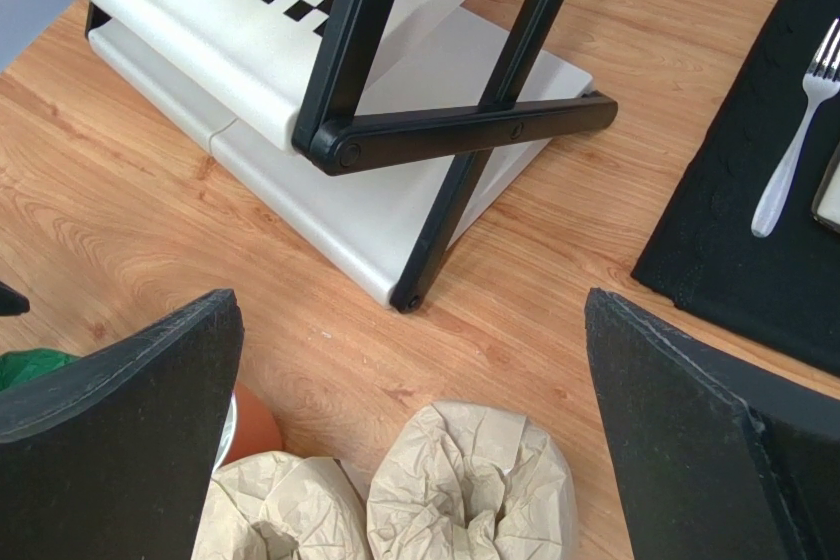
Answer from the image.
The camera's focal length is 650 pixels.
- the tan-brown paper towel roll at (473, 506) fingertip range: 8 inches.
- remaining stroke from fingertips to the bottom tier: 10 inches.
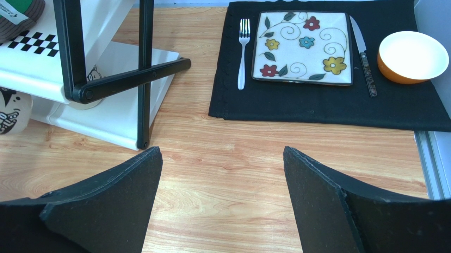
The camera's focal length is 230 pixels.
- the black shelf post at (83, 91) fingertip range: 9 inches.
